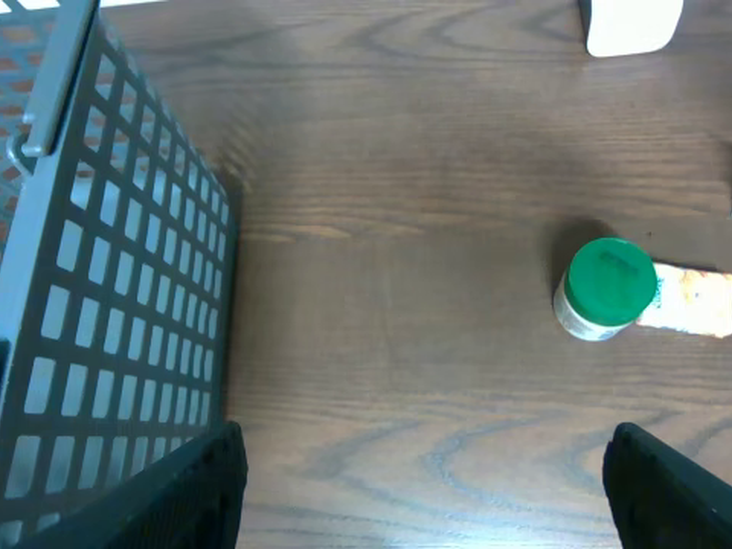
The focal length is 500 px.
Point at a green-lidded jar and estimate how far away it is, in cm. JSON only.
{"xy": [609, 282], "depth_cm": 36.8}
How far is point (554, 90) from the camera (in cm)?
52.6
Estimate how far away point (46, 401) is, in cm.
22.7
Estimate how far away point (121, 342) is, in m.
0.290
